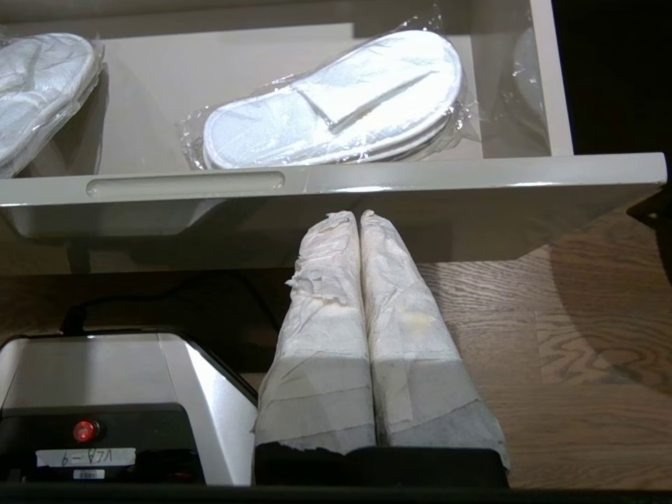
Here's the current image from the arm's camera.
what's the gap in depth from the spot at [81, 418] to the spot at [216, 324]
In cm, please. Digits only. 27.1
Which is closer: the spot at [218, 191], the spot at [256, 18]? spot at [218, 191]
distance camera the spot at [182, 317]
In cm, please. Digits only. 84.0
Straight-line distance, the spot at [81, 418] to the spot at [218, 191]? In cm, please. Digits only. 46.5
